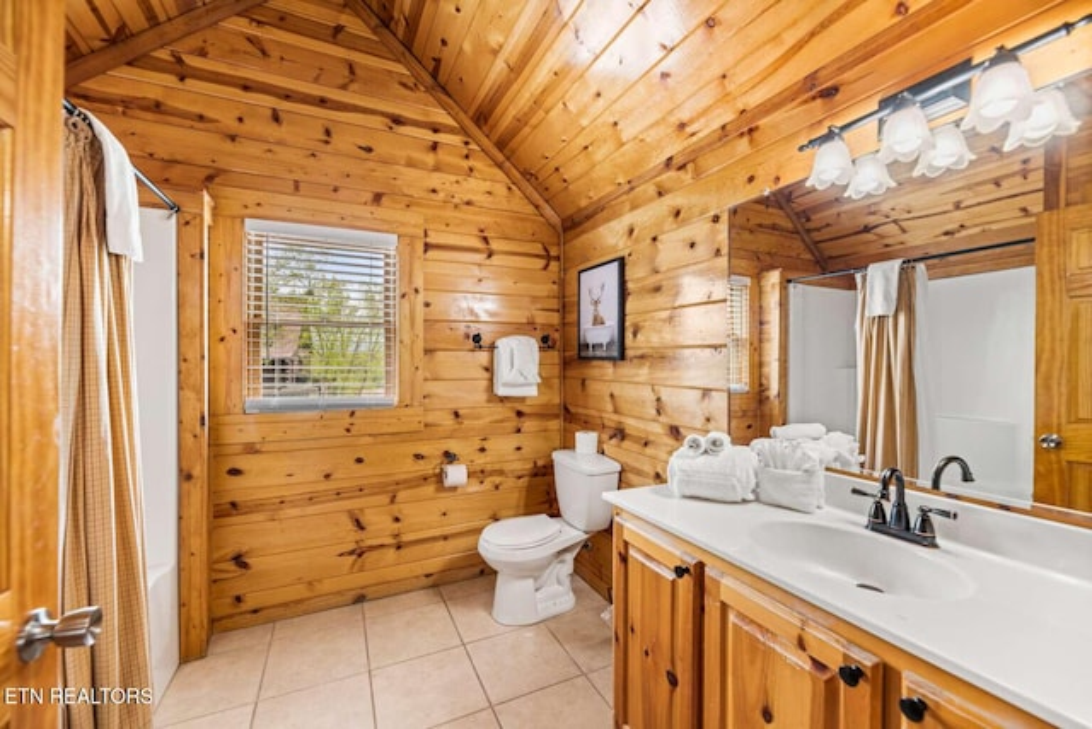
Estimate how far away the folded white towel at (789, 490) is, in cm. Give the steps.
Edges: (756, 488), (823, 492)
Real size ≈ 21.1 cm
Size in the image = √((823 - 756)² + (492 - 488)²) = 67 px
Focal length ≈ 460 px
Distance = focal length × real size / size in the image = 460 × 21.1 / 67 = 144.9 cm
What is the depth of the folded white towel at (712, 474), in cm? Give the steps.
Edges: (667, 474), (755, 474)
Real size ≈ 29.5 cm
Size in the image = 755 - 667 = 88 px
Distance = focal length × real size / size in the image = 460 × 29.5 / 88 = 154.2 cm
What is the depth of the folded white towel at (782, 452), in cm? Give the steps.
Edges: (753, 452), (820, 458)
Real size ≈ 21.6 cm
Size in the image = √((820 - 753)² + (458 - 452)²) = 67 px
Distance = focal length × real size / size in the image = 460 × 21.6 / 67 = 148.3 cm
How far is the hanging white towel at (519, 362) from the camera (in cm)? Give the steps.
Edges: (516, 335), (516, 397)
Real size ≈ 37.5 cm
Size in the image = 397 - 335 = 62 px
Distance = focal length × real size / size in the image = 460 × 37.5 / 62 = 278.2 cm
